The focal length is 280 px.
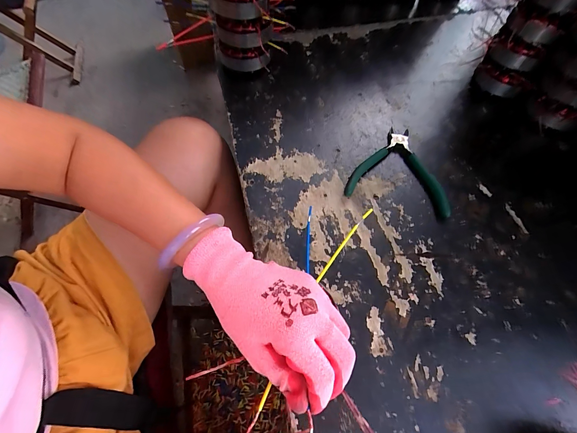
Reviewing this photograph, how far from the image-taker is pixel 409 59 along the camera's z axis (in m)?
0.53

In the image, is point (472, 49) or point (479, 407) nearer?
point (479, 407)

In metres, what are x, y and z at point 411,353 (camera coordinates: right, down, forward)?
(0.121, 0.135, 0.275)

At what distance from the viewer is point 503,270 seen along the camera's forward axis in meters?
0.32

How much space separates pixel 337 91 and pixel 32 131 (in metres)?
0.41

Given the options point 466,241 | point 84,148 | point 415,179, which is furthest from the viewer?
point 415,179

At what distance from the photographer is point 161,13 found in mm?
1448

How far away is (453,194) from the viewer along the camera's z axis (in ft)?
1.22

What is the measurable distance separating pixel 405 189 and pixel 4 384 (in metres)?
0.44

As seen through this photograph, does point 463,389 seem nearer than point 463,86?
Yes

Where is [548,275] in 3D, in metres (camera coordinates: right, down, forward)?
(0.299, 0.067, 0.322)

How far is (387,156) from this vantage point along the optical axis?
39.9 centimetres

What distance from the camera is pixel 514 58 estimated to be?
1.379ft

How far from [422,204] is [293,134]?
0.20 meters

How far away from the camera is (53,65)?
4.569ft

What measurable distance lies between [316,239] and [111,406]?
275 millimetres

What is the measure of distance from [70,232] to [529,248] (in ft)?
1.92

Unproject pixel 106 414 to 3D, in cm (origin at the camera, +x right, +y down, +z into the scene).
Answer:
(-18.2, 19.9, 28.0)

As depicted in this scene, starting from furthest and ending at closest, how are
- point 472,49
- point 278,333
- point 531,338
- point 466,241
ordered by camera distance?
1. point 472,49
2. point 466,241
3. point 531,338
4. point 278,333

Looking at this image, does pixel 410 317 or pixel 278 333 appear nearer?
pixel 278 333

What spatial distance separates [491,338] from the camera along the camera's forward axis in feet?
0.94

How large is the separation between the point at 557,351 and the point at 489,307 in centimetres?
6.6

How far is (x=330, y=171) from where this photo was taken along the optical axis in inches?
15.12
